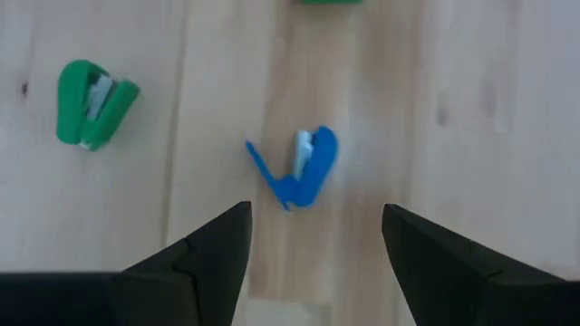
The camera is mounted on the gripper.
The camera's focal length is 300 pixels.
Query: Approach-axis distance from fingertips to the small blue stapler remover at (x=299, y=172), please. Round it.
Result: Around 3 cm
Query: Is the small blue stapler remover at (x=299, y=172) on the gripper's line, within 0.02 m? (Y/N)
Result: Y
